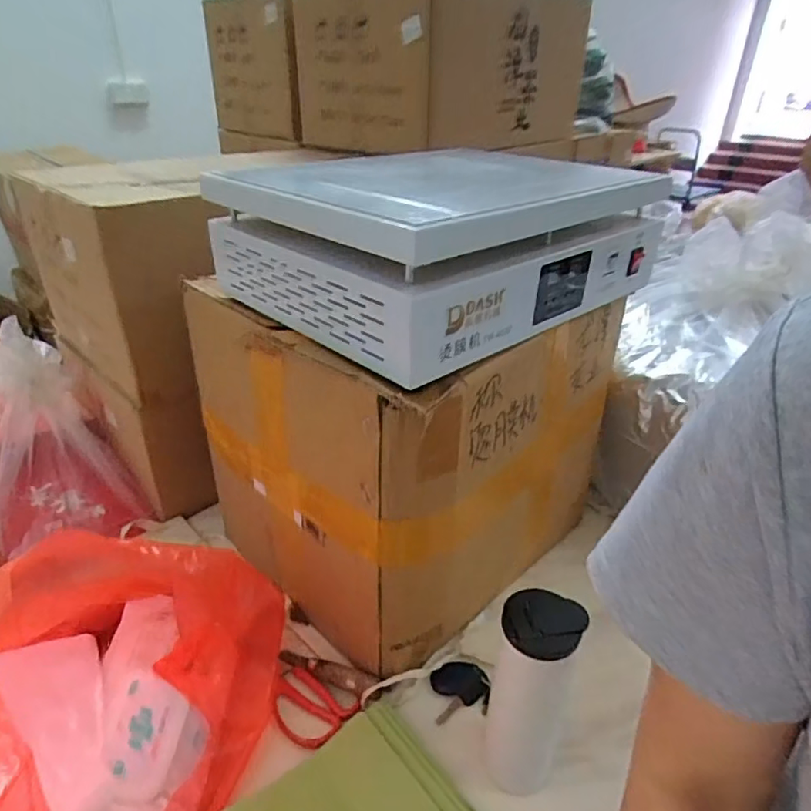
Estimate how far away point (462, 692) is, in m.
0.66
